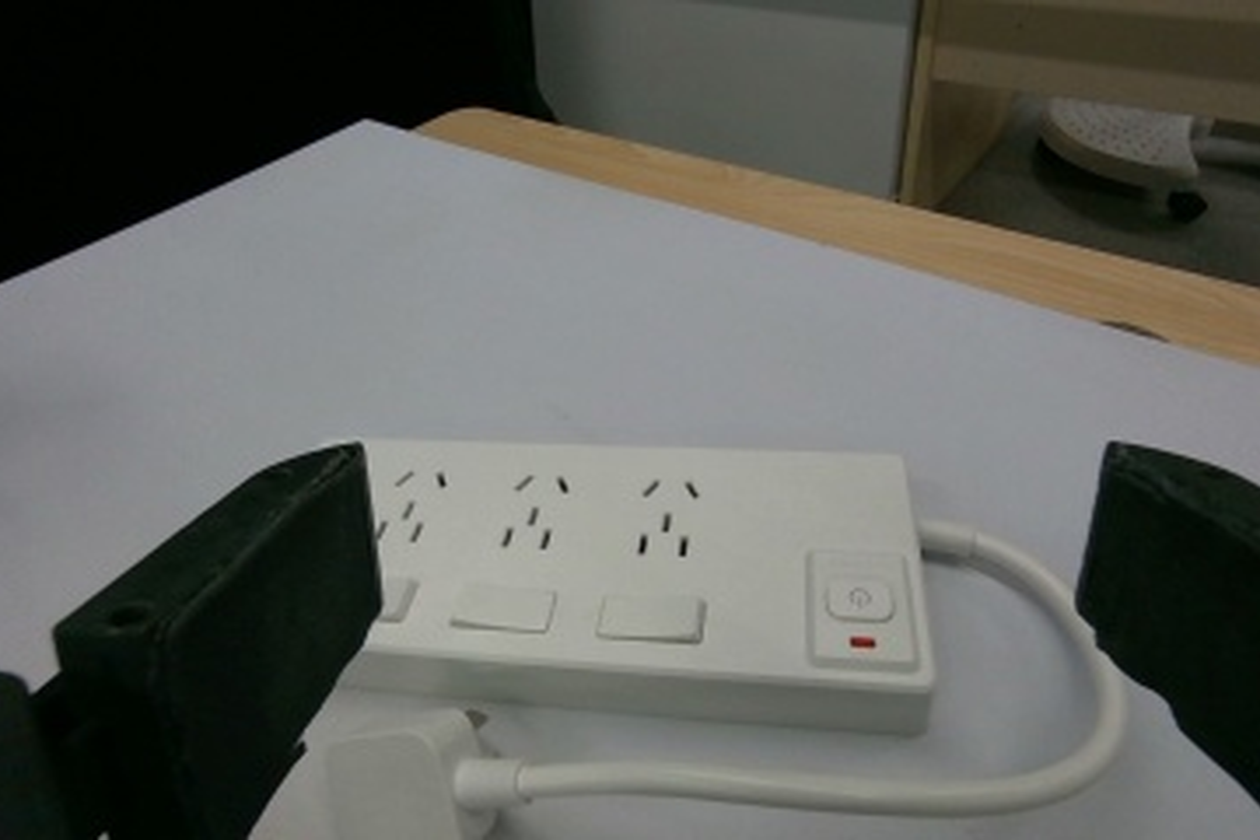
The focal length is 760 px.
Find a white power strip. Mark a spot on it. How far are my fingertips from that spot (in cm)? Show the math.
Where the fingertips would meet: pixel (720, 464), depth ~ 11.2 cm
White power strip: pixel (652, 582), depth ~ 22.5 cm
Forward = object depth - fingertip depth = 22.5 - 11.2 = 11.3 cm
Right of the fingertips ~ -1.1 cm
Down from the fingertips ~ 4.2 cm
Distance = sqrt(forward**2 + right**2 + down**2) = sqrt(11.3**2 + (-1.1)**2 + 4.2**2) = 12.1 cm
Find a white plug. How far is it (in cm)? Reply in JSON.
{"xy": [390, 768], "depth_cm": 18.3}
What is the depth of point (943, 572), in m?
0.25
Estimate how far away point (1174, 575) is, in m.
0.08
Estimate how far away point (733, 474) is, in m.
0.25
